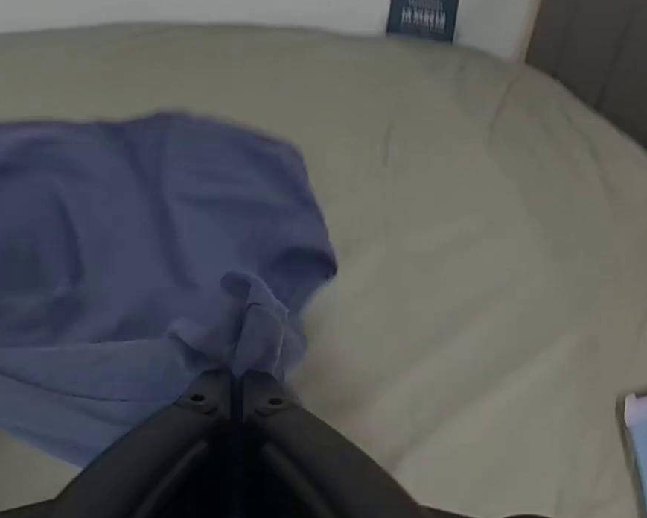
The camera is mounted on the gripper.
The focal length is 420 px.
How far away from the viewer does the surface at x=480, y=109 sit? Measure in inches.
~24.0 inches
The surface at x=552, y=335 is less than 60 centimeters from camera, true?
yes
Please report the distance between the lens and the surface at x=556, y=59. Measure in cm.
~77.0 centimeters
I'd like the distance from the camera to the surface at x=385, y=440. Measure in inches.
~10.5 inches
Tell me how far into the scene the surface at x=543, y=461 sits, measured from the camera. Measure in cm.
~26.7 centimeters
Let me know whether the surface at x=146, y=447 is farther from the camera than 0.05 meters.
yes
